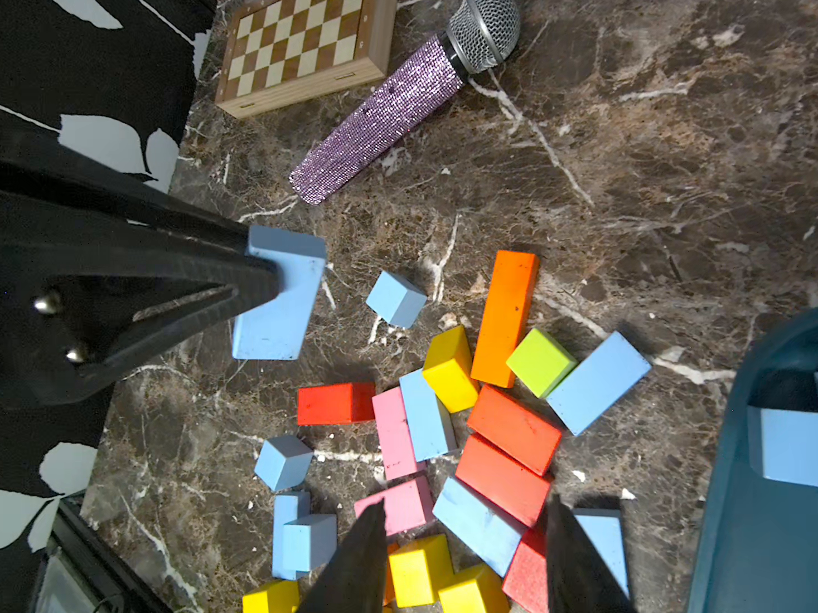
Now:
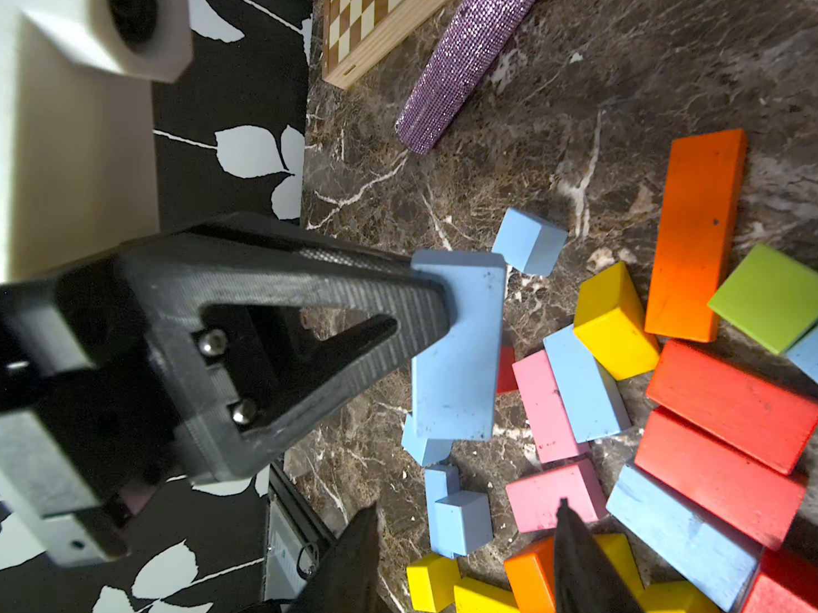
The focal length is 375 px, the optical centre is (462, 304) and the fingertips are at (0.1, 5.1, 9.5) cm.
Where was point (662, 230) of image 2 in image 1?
[487, 308]
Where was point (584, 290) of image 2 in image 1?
[433, 342]
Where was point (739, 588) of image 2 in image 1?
[510, 558]
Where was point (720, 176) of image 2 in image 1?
[521, 280]
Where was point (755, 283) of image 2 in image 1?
[531, 351]
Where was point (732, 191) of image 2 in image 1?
[527, 290]
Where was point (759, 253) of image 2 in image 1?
[535, 332]
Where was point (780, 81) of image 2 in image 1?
[557, 229]
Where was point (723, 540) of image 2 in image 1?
[504, 525]
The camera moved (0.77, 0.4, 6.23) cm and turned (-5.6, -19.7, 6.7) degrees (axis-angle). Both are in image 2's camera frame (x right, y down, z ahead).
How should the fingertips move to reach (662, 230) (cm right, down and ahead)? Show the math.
Same point in image 1: (487, 308)
Lens distortion: small
With the camera's turn undone = (487, 308) rotated by (5.6, 19.7, -6.7) degrees = (623, 258)
Disparity in x = 623 − 662 = -39 px
Pixels from centre = 623 − 462 = 161 px
Depth = (focal length × move right − pixels from centre × move ahead) / disparity = (375 × 0.77 − 161 × 6.23) / (-39) = (288.75 − 1003.03) / (-39) = -714.28 / (-39) = 18.3 cm
Right of the camera ≈ 9.8 cm
Down from the camera ≈ -3.3 cm
Offset = (right, down, depth) − fingertips = (9.8, -3.3, 18.3) − (0.1, 5.1, 9.5) = (9.7, -8.4, 8.8) cm
Between the fingers? no
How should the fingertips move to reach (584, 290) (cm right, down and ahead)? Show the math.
Same point in image 1: (433, 342)
Lens distortion: small
With the camera's turn undone = (433, 342) rotated by (5.6, 19.7, -6.7) degrees = (567, 301)
Disparity in x = 567 − 584 = -17 px
Pixels from centre = 567 − 462 = 105 px
Depth = (focal length × move right − pixels from centre × move ahead) / disparity = (375 × 0.77 − 105 × 6.23) / (-17) = (288.75 − 654.15) / (-17) = -365.4 / (-17) = 21.5 cm
Right of the camera = (x − centre x) × depth / focal length = (584 − 462) × 21.5 / 375 = 7.0 cm
Down from the camera = (y − centre y) × depth / focal length = (290 − 304) × 21.5 / 375 = -0.8 cm
Offset = (right, down, depth) − fingertips = (7.0, -0.8, 21.5) − (0.1, 5.1, 9.5) = (6.9, -5.9, 12.0) cm
Between the fingers? no
